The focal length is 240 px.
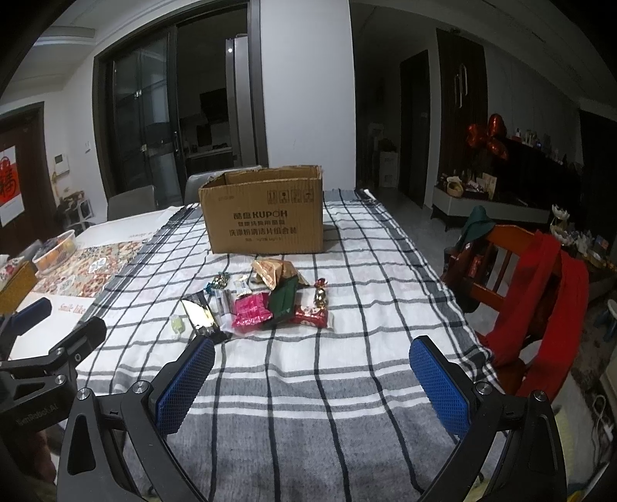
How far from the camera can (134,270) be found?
454 millimetres

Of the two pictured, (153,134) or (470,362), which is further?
(153,134)

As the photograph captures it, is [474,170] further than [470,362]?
Yes

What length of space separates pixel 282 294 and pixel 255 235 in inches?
6.27

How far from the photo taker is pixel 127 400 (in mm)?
51

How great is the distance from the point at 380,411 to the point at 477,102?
9.766 feet

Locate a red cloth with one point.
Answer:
[524, 293]

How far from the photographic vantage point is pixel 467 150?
1.979 meters

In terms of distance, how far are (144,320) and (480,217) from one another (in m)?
0.733

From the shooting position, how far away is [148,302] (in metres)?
0.357

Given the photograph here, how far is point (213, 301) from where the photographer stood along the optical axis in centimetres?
35.8

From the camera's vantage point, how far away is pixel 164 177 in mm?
1572

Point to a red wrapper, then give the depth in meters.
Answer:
(311,317), 0.301 meters

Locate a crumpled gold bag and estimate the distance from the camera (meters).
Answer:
[272, 269], 0.361 meters

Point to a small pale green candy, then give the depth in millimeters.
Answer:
(177,323), 303 millimeters

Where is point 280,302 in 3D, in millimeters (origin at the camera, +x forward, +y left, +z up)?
(323, 43, -50)

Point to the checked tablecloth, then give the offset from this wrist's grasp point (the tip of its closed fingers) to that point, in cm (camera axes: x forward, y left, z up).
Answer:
(370, 278), offset (26.2, -9.8, 1.6)

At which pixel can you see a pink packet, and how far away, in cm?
(252, 311), 30.7 cm

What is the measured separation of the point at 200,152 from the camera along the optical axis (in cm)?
322.1

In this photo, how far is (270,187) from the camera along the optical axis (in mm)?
390

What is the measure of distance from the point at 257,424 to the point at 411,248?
42.4 cm

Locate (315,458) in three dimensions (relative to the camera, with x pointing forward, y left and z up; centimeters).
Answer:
(16.5, -0.3, -17.6)

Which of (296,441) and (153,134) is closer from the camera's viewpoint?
(296,441)
